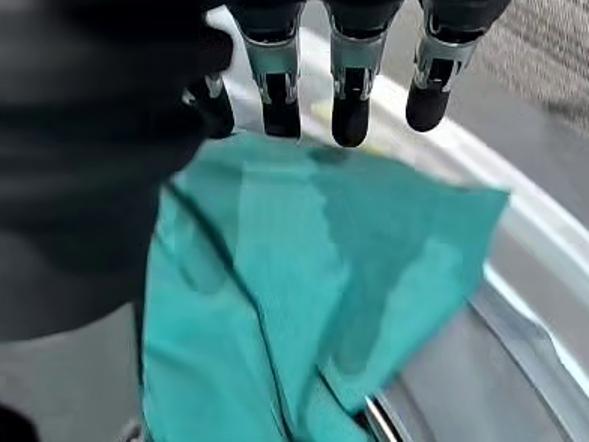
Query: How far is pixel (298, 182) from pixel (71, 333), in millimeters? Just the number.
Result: 128
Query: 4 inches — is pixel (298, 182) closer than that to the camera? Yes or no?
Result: No
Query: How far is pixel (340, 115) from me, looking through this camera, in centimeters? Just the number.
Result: 17
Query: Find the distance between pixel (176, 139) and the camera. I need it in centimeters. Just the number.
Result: 6
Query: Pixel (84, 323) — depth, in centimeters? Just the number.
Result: 6
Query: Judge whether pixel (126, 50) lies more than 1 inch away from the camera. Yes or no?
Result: Yes
